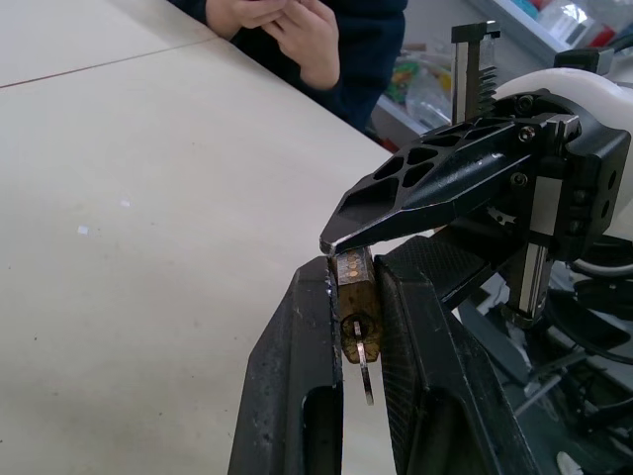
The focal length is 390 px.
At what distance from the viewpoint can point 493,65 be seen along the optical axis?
12.0 centimetres

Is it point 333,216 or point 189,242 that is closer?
point 333,216

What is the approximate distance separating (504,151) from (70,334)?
170 mm

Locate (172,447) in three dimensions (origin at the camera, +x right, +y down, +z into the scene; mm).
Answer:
(-54, 78, 144)

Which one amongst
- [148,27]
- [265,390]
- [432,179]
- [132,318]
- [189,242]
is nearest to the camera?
[265,390]

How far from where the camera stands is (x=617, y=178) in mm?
118

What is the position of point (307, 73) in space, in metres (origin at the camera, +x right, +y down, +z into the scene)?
(-0.014, -0.245, 0.580)

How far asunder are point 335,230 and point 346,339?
0.087 ft

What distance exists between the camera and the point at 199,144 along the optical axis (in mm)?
319

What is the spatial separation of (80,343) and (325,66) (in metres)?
0.517

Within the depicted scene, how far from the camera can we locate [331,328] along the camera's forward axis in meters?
0.069

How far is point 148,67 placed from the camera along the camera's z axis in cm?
37.3

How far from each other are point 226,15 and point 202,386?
55.9cm

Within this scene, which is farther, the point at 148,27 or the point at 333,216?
the point at 148,27

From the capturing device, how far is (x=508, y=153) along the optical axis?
11.5cm

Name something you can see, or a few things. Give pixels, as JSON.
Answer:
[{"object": "key", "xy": [365, 372]}]

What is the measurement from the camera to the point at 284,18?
1.671 feet

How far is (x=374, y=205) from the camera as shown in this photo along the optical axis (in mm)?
101
